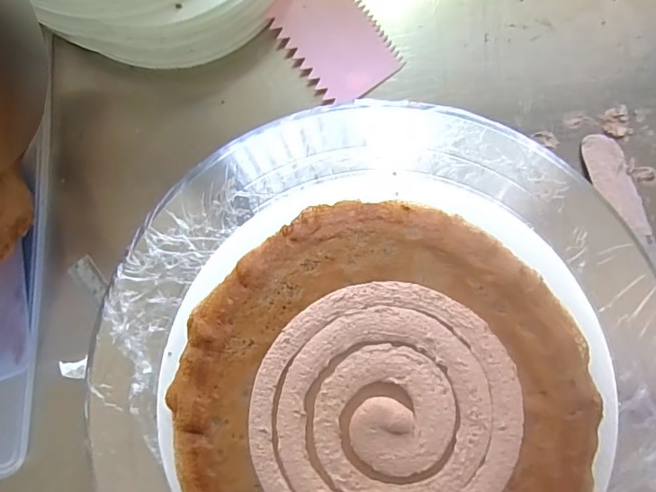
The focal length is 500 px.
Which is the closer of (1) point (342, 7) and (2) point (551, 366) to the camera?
(2) point (551, 366)

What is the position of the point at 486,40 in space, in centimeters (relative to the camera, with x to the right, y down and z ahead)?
(12.7, -16.5, 39.7)

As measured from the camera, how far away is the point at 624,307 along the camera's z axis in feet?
0.818

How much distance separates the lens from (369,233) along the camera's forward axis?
22.4 centimetres

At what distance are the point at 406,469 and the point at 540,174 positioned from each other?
15.5cm

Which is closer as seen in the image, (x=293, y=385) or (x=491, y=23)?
(x=293, y=385)

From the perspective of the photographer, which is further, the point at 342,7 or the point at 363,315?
the point at 342,7

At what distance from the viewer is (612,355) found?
0.247 m

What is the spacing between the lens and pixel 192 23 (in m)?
0.353

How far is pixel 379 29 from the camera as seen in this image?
0.396 meters

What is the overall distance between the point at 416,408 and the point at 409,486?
31 mm

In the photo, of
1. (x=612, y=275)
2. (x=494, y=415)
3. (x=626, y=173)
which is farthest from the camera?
(x=626, y=173)

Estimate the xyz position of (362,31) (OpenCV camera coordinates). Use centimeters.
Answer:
(2.7, -17.2, 39.6)

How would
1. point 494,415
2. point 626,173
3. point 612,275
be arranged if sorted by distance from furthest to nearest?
point 626,173, point 612,275, point 494,415

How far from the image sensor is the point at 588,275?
0.251 m

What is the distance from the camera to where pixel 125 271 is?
25.9cm

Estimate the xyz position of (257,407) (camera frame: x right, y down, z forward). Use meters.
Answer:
(-0.030, 0.068, 0.217)

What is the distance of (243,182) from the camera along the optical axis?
0.262 meters

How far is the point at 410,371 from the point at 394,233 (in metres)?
0.059

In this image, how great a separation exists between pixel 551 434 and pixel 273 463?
11.7 cm

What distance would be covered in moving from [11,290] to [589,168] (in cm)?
44.4

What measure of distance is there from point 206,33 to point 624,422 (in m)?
0.357

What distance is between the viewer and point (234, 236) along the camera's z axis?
10.12 inches
